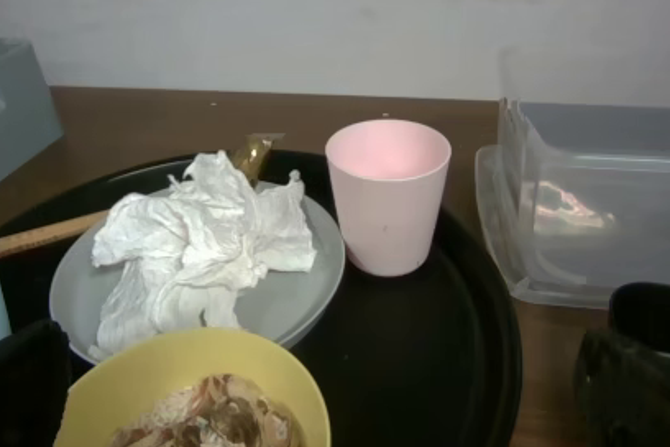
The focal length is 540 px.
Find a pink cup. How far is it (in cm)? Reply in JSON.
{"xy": [386, 153], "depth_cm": 36.7}
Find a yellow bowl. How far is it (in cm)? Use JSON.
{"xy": [161, 367], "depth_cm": 25.5}
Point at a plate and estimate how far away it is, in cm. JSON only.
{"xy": [281, 306], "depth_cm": 33.1}
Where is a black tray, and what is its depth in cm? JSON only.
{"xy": [409, 350], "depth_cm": 30.2}
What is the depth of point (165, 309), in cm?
29.8
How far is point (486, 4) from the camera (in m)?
0.55
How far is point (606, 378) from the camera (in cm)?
8.4
